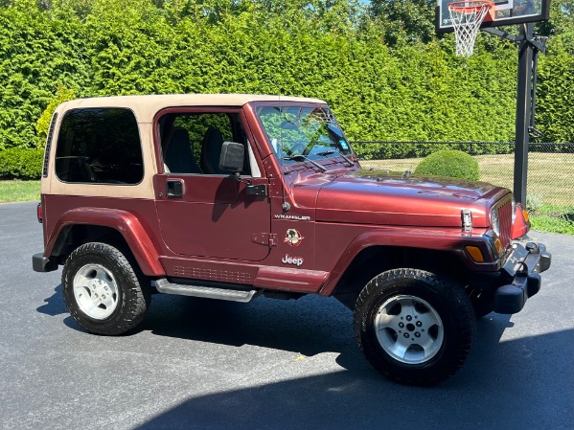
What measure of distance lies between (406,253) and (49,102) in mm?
14718

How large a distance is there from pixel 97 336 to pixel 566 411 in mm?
3803

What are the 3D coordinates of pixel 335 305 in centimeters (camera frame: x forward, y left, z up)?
(683, -49, -91)

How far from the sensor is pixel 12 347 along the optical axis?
564 centimetres

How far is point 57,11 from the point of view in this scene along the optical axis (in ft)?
77.6

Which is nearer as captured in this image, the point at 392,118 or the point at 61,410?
the point at 61,410

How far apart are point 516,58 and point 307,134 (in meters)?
26.3

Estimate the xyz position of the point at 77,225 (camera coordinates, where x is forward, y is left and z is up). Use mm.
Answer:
(6057, 1879, -94)

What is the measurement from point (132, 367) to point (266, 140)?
2.02m

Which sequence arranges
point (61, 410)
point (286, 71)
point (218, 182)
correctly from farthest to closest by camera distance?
point (286, 71) → point (218, 182) → point (61, 410)

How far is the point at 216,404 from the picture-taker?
445cm

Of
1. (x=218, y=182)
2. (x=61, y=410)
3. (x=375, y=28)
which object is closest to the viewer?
(x=61, y=410)

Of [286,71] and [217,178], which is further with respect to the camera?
[286,71]

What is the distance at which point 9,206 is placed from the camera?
554 inches

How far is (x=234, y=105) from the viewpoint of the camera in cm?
536

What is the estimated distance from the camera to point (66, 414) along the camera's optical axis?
4.33 metres

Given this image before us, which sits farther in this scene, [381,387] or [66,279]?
[66,279]

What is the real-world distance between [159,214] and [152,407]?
1.74 metres

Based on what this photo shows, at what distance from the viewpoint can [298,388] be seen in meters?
4.72

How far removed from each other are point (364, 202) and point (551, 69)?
26169 mm

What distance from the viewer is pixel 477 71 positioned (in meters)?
27.3

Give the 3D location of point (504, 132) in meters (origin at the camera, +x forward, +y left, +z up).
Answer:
(29.54, -9.49, 3.60)

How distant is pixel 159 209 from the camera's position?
559 cm
